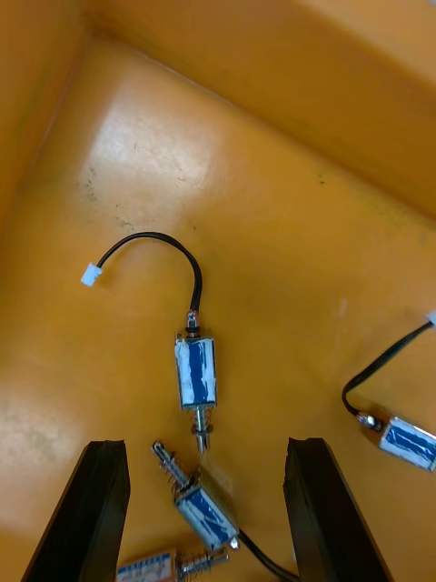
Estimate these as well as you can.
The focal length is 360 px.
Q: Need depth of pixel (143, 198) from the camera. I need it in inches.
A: 5.8in.
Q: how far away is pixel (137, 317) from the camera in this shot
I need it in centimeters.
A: 15.4cm.
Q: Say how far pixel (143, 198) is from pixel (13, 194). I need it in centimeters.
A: 5.2cm.
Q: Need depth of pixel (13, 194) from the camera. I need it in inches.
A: 5.6in.
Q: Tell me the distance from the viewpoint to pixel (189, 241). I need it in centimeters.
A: 15.1cm.
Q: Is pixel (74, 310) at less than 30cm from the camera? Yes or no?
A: Yes.
